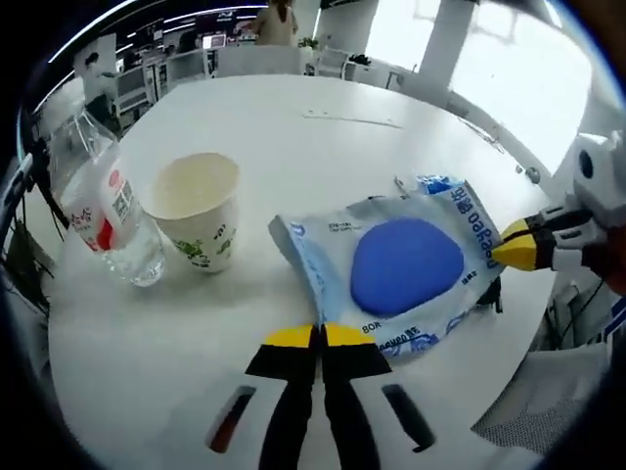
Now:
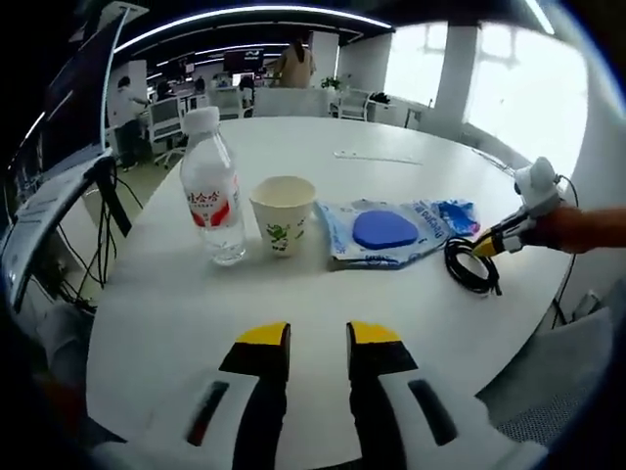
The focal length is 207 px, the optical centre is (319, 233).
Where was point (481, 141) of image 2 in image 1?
[468, 112]
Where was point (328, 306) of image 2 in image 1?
hidden
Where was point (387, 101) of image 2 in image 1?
[368, 63]
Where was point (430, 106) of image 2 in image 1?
[414, 71]
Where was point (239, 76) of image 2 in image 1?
[209, 39]
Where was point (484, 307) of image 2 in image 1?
[481, 328]
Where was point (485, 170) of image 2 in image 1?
[472, 142]
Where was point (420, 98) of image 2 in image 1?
[403, 63]
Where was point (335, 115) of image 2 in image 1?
[311, 75]
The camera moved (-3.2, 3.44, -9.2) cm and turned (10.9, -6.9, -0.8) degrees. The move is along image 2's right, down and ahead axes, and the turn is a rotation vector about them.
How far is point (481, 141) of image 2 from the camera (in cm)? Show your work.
In image 1: (468, 112)
Lens distortion: too large to triangulate
Depth: about 186.8 cm
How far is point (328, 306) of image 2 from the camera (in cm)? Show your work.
In image 1: hidden, so can't triangulate
Depth: about 20.9 cm
